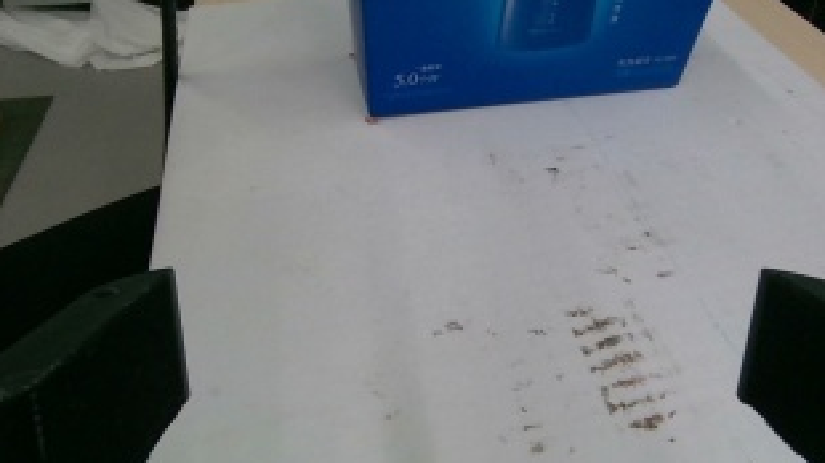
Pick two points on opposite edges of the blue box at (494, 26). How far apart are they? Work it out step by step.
Real size ≈ 24.5 cm
Opposite edges: (355, 26), (698, 26)
Size in the image = 698 − 355 = 343 px
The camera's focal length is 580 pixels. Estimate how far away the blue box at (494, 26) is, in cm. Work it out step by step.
Distance = focal length × real size / size in the image = 580 × 24.5 / 343 = 41.4 cm
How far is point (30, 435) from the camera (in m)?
0.058
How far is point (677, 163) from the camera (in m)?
0.391
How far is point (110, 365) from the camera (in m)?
0.072
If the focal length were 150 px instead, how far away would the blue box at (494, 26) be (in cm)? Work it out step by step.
Distance = focal length × real size / size in the image = 150 × 24.5 / 343 = 10.7 cm
